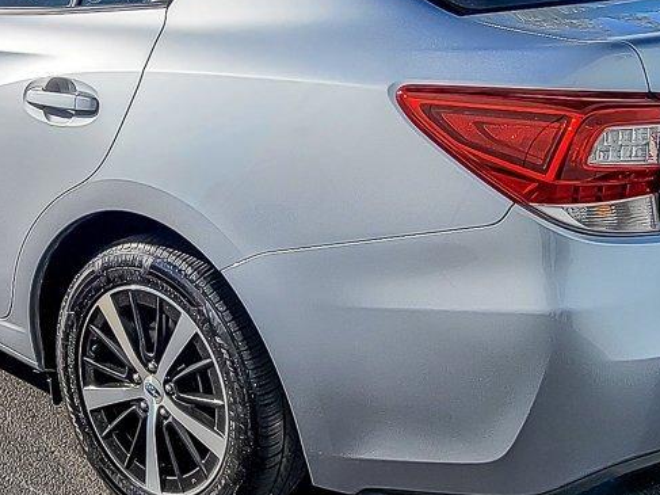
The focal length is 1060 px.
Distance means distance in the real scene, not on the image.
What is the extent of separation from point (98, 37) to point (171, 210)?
50cm

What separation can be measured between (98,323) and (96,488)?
49cm

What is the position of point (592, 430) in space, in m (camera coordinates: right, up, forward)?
(0.48, -0.34, 2.04)

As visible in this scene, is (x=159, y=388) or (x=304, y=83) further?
(x=159, y=388)

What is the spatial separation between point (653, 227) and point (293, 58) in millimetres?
769

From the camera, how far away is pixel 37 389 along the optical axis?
10.8ft

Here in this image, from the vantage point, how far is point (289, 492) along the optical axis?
249 cm

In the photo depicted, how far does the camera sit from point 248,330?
2.28 metres

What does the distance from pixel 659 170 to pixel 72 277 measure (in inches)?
57.9

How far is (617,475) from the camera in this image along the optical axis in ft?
6.98

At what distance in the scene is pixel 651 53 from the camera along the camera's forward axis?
6.61 ft

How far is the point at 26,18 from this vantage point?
8.72 ft

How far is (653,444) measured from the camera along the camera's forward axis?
6.96ft

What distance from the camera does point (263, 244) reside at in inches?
85.1

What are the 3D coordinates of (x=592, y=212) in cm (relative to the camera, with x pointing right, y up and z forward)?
(47, 7, 197)

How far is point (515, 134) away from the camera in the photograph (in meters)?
1.96

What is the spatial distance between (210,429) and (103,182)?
2.02 feet

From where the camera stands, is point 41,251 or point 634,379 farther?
point 41,251

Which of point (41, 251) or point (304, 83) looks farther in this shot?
point (41, 251)

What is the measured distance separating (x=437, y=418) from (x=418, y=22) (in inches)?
30.8

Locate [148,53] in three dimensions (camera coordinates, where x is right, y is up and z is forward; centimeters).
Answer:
(-41, 44, 237)
